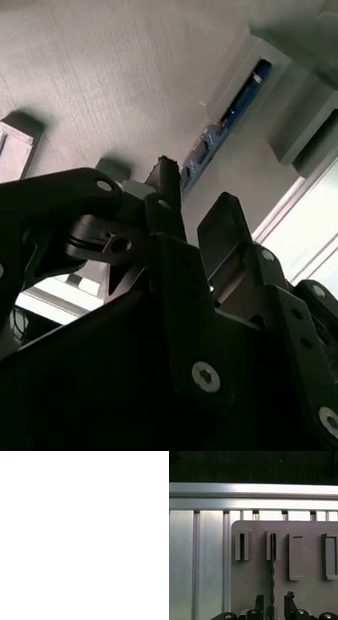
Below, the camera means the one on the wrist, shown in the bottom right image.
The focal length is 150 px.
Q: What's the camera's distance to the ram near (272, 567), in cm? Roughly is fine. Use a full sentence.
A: Along the camera's viewing axis, the ram near (272, 567) is 18 cm out.
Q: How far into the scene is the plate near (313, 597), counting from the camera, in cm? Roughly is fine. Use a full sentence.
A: From the lens, the plate near (313, 597) is about 19 cm away.
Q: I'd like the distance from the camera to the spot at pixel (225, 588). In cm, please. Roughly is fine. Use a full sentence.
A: The camera sees the spot at pixel (225, 588) at a depth of 20 cm.
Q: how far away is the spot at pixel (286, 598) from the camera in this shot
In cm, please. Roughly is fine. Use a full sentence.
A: From the lens, the spot at pixel (286, 598) is about 14 cm away.
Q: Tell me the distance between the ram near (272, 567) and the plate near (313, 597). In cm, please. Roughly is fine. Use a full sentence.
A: The 3D distance between the ram near (272, 567) and the plate near (313, 597) comes to 7 cm.
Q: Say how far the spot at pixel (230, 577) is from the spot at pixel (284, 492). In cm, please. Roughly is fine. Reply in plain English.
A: Straight-line distance, the spot at pixel (230, 577) to the spot at pixel (284, 492): 14 cm.
